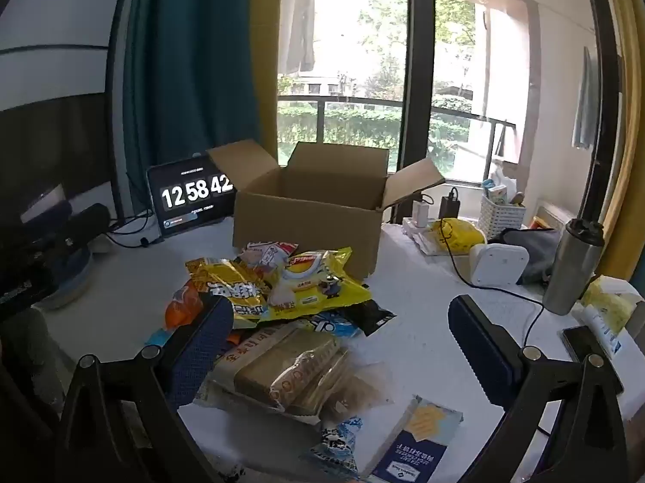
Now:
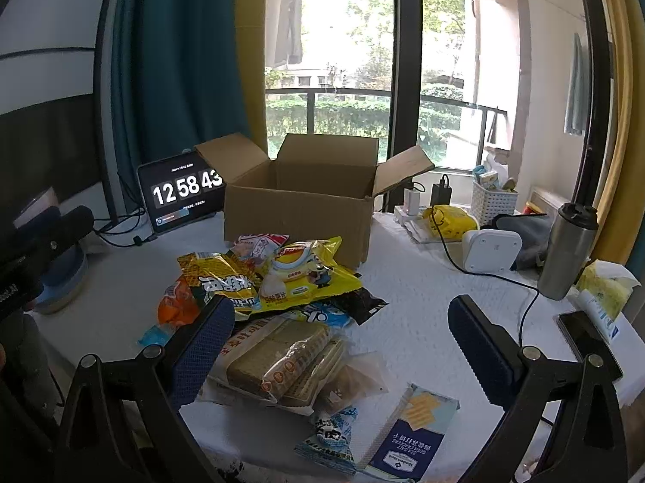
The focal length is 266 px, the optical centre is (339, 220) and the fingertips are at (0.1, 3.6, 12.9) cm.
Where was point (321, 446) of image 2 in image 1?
[325, 455]
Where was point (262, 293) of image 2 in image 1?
[271, 302]
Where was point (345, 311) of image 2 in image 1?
[352, 322]
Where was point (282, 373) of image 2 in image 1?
[290, 382]
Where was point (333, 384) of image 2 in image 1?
[339, 394]
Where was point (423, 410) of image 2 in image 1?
[427, 422]
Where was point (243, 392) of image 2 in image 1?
[249, 399]
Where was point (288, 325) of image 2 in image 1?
[296, 334]
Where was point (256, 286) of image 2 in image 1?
[265, 294]
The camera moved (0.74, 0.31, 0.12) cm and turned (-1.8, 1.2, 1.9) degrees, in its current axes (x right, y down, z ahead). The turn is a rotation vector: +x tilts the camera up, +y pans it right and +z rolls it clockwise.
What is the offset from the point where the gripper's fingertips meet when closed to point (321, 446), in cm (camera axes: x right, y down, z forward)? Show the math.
In image 1: (325, 455)
Lens distortion: too large to triangulate
Estimated depth ≈ 16.8 cm
Right of the camera ≈ -1.6 cm
Down from the camera ≈ 19.7 cm
From the fingertips = (right, down, depth) − fingertips = (-1.6, 19.7, 16.8) − (0.1, 3.6, 12.9) = (-1.7, 16.1, 3.9) cm
Between the fingers? no
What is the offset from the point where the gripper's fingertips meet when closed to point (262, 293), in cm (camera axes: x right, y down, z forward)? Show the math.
In image 1: (271, 302)
Lens distortion: small
With the camera's turn undone = (271, 302) rotated by (1.8, -1.2, -1.9) degrees = (268, 296)
Disparity in x = 268 − 262 = 6 px, too small to triangulate
Estimated depth ≈ 28.4 cm
Right of the camera ≈ -8.8 cm
Down from the camera ≈ 8.3 cm
From the fingertips = (right, down, depth) − fingertips = (-8.8, 8.3, 28.4) − (0.1, 3.6, 12.9) = (-8.9, 4.7, 15.5) cm
Between the fingers? no
